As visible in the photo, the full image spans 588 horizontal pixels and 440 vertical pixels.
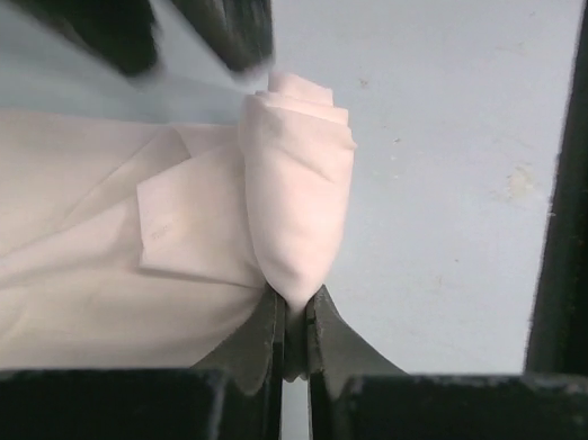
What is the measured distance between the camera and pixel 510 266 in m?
0.171

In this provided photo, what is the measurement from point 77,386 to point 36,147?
133 millimetres

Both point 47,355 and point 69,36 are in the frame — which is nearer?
point 69,36

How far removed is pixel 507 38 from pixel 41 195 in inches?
7.14

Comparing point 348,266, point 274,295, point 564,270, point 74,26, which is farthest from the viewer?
point 564,270

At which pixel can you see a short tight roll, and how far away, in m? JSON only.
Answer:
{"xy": [296, 182], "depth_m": 0.126}

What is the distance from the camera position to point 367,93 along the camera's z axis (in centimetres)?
16.4

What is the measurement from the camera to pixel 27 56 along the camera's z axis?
0.145 meters

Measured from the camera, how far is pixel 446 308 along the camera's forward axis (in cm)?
16.5

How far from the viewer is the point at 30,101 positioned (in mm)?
145

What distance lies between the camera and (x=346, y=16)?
165 mm

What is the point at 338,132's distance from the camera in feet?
0.430

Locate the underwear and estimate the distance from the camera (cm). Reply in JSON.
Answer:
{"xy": [107, 250], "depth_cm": 14.1}

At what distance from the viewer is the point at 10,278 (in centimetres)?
13.6

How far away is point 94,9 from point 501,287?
161 mm

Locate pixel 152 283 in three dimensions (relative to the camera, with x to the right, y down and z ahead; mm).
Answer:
(-46, 21, 144)

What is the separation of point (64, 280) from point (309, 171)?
0.279 ft

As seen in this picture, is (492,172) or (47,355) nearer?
(47,355)

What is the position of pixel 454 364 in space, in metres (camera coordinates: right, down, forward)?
(0.062, 0.055, 0.165)
